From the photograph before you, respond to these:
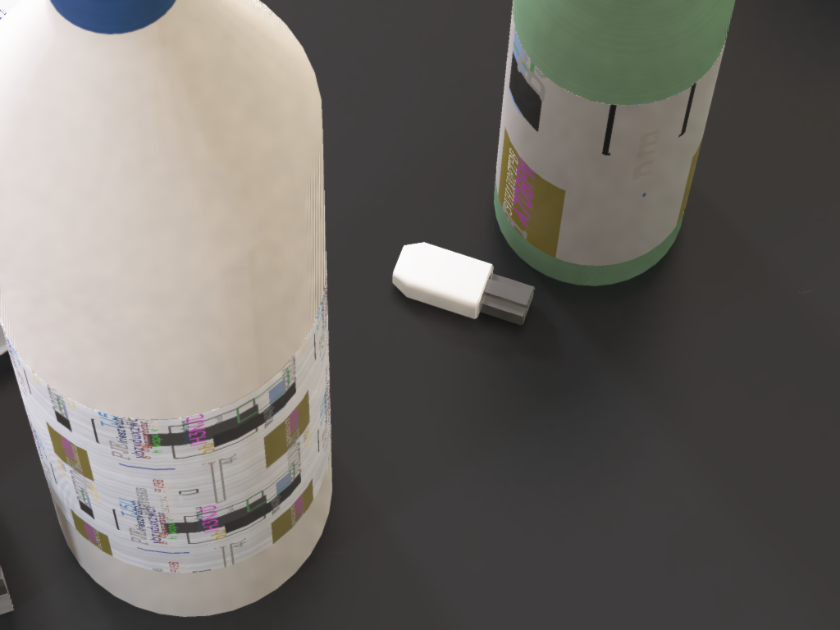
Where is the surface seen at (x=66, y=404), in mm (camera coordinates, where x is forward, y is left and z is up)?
(670, 92, -23)

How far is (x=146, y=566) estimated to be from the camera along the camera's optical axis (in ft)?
2.508

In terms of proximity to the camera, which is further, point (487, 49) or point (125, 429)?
point (487, 49)

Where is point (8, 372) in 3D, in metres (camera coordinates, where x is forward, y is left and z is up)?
(0.837, 0.133, -0.019)

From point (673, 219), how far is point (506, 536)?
0.117m

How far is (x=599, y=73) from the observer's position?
0.734 m

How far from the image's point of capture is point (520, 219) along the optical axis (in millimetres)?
837

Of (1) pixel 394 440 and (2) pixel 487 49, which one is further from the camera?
(2) pixel 487 49

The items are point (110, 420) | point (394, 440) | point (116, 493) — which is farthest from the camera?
point (394, 440)

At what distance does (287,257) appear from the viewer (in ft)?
2.034

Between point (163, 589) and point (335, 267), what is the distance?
0.134 meters

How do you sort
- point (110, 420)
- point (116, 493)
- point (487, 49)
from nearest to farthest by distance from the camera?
point (110, 420) → point (116, 493) → point (487, 49)

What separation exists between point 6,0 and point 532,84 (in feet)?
0.684

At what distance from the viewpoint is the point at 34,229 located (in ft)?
1.934

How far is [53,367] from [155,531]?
0.100 m

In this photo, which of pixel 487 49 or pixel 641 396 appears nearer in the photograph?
pixel 641 396

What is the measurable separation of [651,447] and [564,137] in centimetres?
11.6

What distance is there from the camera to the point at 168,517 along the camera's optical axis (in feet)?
2.378

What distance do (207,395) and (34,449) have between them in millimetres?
186

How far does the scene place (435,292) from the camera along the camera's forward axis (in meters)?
0.841

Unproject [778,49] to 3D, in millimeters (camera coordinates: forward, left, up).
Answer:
(896, -125, 92)

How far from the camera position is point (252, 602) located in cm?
80.4

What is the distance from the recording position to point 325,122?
88.0cm
